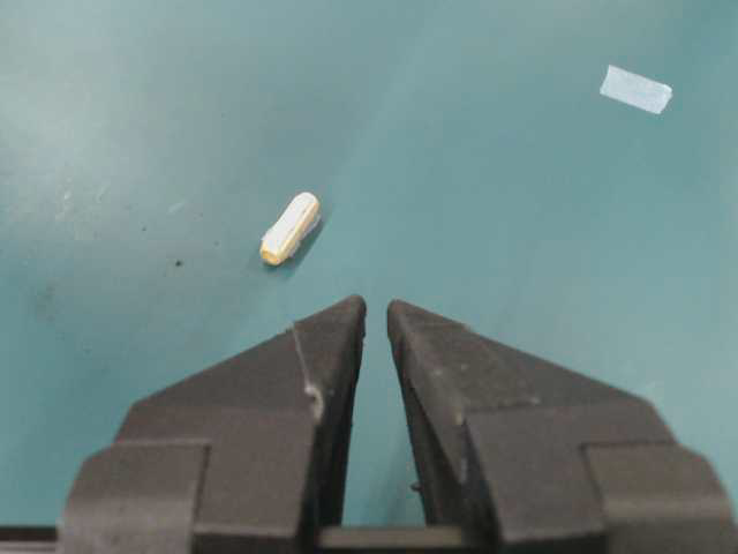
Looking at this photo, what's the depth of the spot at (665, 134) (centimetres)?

27.7cm

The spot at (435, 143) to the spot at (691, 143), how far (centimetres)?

9.9cm

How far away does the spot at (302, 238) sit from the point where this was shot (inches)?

8.8in

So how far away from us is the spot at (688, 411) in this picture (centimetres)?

21.3cm

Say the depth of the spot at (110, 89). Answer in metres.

0.242m

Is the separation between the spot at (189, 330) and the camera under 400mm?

yes

